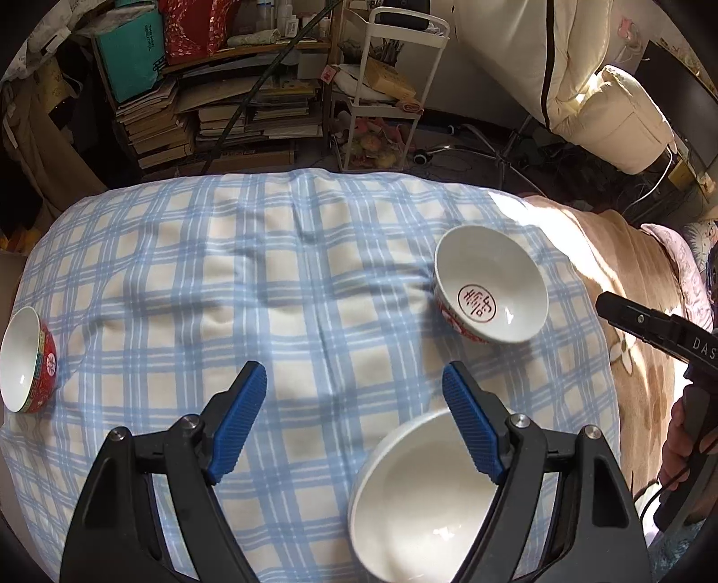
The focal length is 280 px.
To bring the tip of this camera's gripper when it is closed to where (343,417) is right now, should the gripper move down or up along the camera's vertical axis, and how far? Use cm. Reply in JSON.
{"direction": "down", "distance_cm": 5.5}

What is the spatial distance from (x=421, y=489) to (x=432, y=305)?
15.5cm

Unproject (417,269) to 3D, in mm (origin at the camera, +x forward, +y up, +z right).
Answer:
(246, 20, 56)

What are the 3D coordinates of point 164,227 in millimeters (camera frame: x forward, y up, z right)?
(224, 64, -190)

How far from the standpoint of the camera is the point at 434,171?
3.025 feet

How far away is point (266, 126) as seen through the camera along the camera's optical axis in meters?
0.74

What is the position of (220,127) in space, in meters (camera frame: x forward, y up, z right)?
(0.664, 0.503, -0.411)

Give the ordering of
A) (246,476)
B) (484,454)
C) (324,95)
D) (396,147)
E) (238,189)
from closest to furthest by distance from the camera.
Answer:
1. (484,454)
2. (246,476)
3. (238,189)
4. (324,95)
5. (396,147)

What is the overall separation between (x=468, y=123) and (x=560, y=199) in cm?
56.7

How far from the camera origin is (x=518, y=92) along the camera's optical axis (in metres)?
0.43

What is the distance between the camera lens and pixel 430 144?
99.1 cm

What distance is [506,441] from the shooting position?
0.207ft

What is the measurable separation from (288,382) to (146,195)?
281 mm

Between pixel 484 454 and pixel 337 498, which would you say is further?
pixel 337 498

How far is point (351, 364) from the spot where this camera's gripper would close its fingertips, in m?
0.07

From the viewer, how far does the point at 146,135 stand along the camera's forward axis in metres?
0.56

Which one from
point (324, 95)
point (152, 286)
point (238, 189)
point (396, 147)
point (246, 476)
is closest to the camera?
point (246, 476)

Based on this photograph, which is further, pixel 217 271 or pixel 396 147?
pixel 396 147

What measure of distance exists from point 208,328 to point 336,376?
0.10m

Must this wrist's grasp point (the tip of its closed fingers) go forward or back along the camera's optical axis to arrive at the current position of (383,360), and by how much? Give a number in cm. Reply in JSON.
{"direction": "forward", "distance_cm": 7.2}

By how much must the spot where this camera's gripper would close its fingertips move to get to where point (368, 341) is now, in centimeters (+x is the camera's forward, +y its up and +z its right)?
(7.8, -0.3, 1.0)

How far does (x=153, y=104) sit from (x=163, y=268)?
2.291 feet

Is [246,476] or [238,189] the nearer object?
[246,476]

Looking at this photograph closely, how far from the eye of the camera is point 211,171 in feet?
2.56

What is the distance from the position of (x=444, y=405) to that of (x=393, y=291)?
104 mm

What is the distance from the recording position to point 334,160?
86.9 cm

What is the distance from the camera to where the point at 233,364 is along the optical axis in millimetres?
183
